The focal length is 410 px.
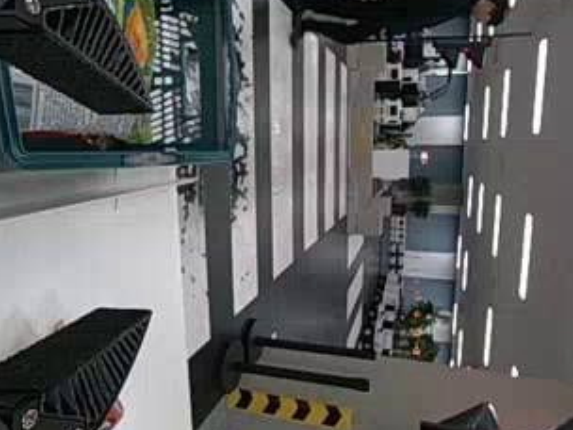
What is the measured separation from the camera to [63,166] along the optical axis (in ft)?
0.863

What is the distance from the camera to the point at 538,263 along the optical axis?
17.545 ft

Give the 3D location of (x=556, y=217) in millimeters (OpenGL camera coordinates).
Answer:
(3156, -33, -4677)

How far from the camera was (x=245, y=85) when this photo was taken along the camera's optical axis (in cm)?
269.9

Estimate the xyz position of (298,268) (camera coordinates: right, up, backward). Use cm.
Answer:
(12.4, -54.0, -411.8)

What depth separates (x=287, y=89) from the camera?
3.518 meters

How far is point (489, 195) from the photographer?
8.951 metres

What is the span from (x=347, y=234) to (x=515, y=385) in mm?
4267

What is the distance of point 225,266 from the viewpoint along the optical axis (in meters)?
2.542

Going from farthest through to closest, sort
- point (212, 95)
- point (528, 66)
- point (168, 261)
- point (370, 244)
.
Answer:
1. point (370, 244)
2. point (528, 66)
3. point (168, 261)
4. point (212, 95)

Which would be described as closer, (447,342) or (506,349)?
(506,349)

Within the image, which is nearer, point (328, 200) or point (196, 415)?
point (196, 415)

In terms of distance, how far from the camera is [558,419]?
237.5cm

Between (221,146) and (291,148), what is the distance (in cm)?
322.9

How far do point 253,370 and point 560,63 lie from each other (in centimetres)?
498.1

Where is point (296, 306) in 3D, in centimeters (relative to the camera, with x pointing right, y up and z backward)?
(10.5, -91.1, -408.1)

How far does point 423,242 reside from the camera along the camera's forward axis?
14079 mm

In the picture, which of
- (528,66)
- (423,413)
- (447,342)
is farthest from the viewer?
(447,342)

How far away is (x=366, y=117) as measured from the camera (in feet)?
24.584

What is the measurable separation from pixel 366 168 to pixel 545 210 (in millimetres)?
3178

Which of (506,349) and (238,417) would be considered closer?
(238,417)

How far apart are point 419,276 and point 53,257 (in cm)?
1474.3

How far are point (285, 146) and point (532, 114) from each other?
4.399 m
